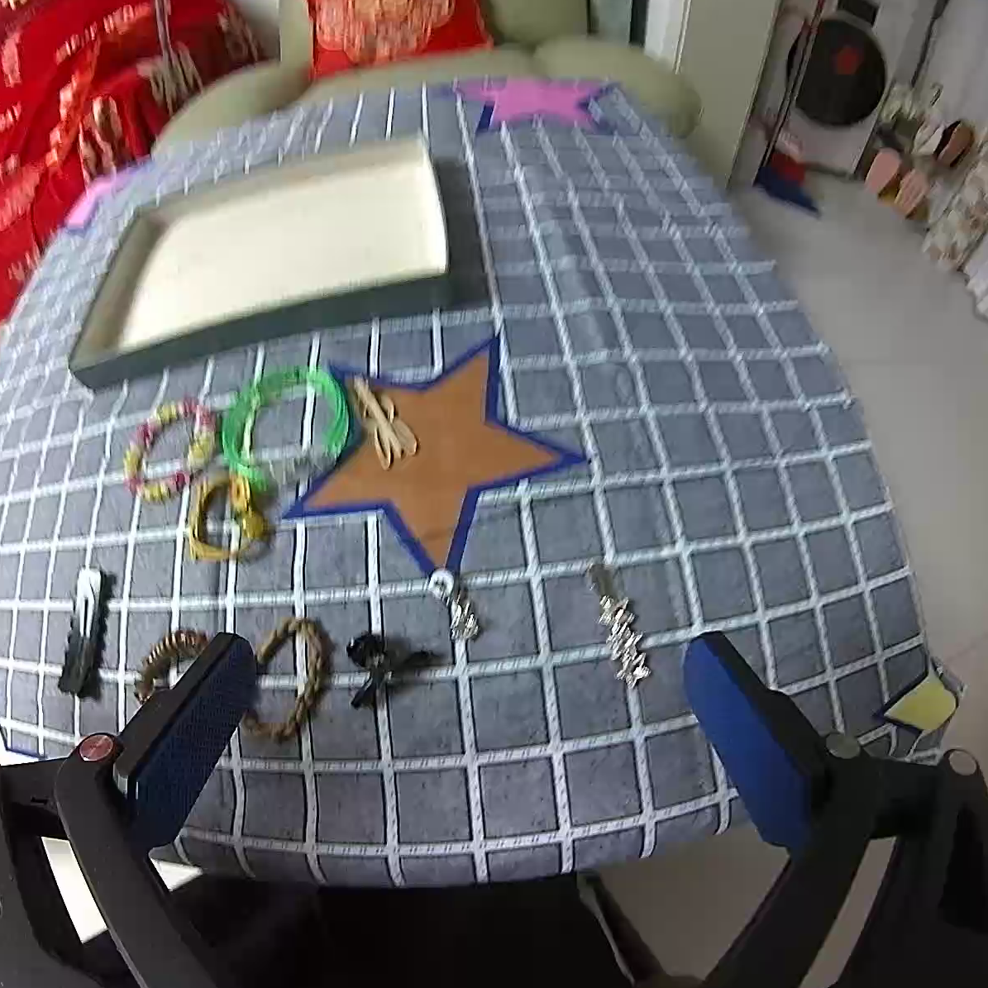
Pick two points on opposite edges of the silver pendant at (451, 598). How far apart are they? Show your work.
Actual size ≈ 3.8 cm
Opposite edges: (437, 569), (471, 640)
Size in the image = sqrt((471 - 437)^2 + (640 - 569)^2) = 79 px
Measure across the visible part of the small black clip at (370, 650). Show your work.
Actual size ≈ 2.6 cm
Opposite edges: (359, 635), (391, 679)
Size in the image = sqrt((391 - 359)^2 + (679 - 635)^2) = 54 px
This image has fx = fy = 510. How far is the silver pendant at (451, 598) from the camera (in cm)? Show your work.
Depth = focal length * actual size / size in the image = 510 * 3.8 / 79 = 24.5 cm
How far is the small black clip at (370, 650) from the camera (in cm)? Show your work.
Depth = focal length * actual size / size in the image = 510 * 2.6 / 54 = 24.6 cm
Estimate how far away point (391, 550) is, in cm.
25.4
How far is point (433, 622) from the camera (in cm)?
23.9
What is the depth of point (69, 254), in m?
0.41
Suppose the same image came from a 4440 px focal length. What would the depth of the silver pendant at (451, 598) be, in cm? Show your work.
Depth = focal length * actual size / size in the image = 4440 * 3.8 / 79 = 213.6 cm
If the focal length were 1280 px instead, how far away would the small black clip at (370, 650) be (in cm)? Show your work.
Depth = focal length * actual size / size in the image = 1280 * 2.6 / 54 = 61.6 cm
